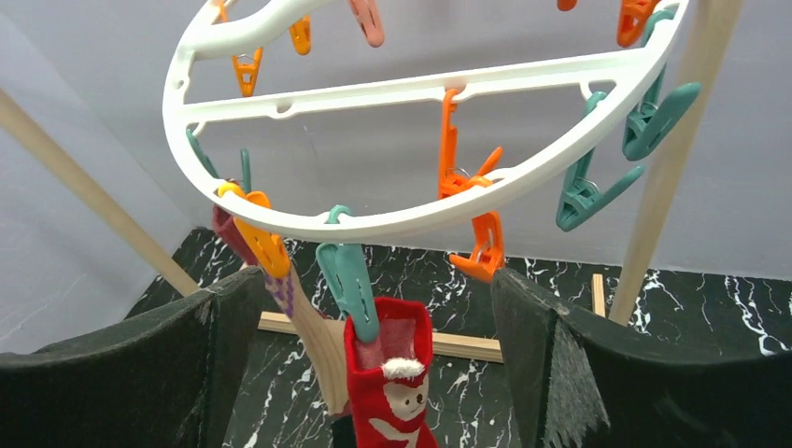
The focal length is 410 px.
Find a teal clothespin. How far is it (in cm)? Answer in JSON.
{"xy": [349, 285], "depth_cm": 21.2}
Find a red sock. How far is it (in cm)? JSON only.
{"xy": [398, 392], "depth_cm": 21.9}
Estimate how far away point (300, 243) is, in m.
0.791
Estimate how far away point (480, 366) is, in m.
0.545
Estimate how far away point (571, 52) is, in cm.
41.0
